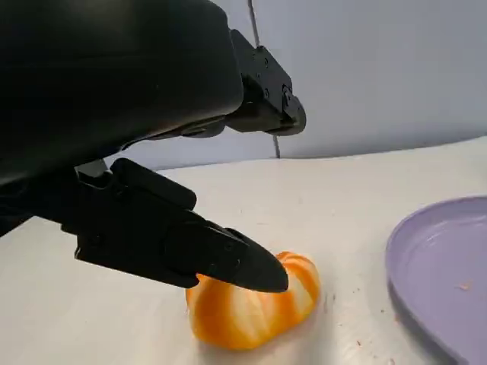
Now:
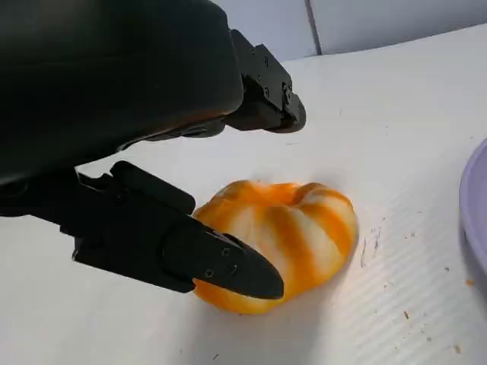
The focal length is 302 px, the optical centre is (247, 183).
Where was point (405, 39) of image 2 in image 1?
[341, 154]
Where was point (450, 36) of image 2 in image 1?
[371, 157]
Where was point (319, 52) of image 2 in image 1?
[278, 156]
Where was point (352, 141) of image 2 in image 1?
[309, 224]
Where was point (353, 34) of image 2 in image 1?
[304, 146]
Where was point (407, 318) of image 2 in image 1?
[359, 345]
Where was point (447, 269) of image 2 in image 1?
[382, 311]
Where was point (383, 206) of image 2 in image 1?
[336, 270]
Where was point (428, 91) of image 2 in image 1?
[360, 192]
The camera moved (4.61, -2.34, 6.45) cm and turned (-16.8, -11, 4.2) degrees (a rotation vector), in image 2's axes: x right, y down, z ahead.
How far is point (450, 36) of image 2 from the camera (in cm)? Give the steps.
Match in image 1: (371, 157)
Lens distortion: small
Corrected for the turn = (371, 157) rotated by (16.8, 11, -4.2) degrees = (454, 40)
Parallax in x = 454 - 450 = 4 px, too small to triangulate
Depth by eye: about 34.5 cm
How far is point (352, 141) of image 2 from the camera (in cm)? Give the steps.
Match in image 1: (309, 224)
Lens distortion: small
Corrected for the turn = (309, 224) rotated by (16.8, 11, -4.2) degrees = (373, 127)
Parallax in x = 373 - 352 = 21 px
Pixels from centre = 373 - 247 = 126 px
Depth = (focal length * move right - pixels from centre * move ahead) / parallax = (302 * 4.61 - 126 * 6.45) / 21 = (1392.22 - 812.7) / 21 = 579.52 / 21 = 27.6 cm
